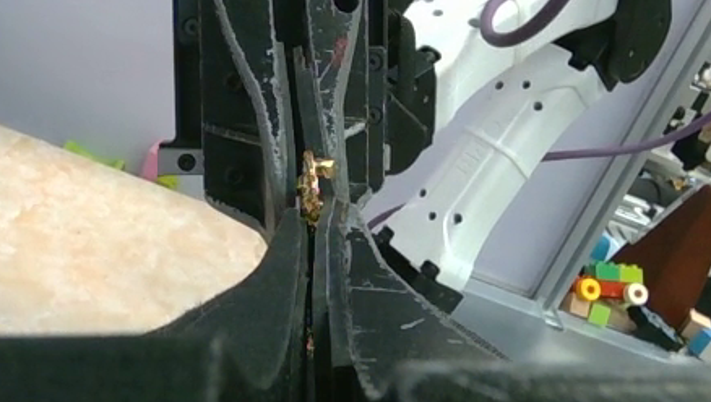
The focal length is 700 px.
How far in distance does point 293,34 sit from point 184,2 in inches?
1.91

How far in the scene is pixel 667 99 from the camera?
30.75 inches

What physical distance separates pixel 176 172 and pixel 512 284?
2.430 feet

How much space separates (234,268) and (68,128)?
30.7 centimetres

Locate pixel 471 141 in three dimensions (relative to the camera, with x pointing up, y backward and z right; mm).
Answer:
(45, -530, 86)

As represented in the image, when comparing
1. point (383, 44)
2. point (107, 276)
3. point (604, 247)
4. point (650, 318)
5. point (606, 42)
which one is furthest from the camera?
point (604, 247)

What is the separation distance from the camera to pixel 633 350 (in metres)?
0.894

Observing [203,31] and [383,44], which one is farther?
[383,44]

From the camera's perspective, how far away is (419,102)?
367 mm

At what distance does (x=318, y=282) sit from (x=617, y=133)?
77.6cm

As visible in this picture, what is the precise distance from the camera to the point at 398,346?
79 millimetres

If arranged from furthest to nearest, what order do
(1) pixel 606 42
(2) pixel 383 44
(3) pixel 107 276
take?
(3) pixel 107 276 → (1) pixel 606 42 → (2) pixel 383 44

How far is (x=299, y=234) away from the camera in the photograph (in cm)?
12.4

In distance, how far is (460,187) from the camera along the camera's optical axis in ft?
1.729

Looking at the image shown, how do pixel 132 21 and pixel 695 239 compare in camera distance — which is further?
pixel 695 239

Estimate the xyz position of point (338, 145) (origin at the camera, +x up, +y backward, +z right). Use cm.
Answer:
(1.5, -17.8, -0.5)

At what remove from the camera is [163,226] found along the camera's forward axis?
2.401ft

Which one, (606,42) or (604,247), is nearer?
(606,42)

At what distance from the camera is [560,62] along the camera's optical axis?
0.505 metres

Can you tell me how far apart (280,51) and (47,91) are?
735 millimetres

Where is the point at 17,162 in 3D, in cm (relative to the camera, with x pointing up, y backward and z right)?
(4.0, -71.9, -35.6)

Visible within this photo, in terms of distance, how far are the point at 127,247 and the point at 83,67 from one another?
0.269 meters

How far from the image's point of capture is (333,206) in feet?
0.458
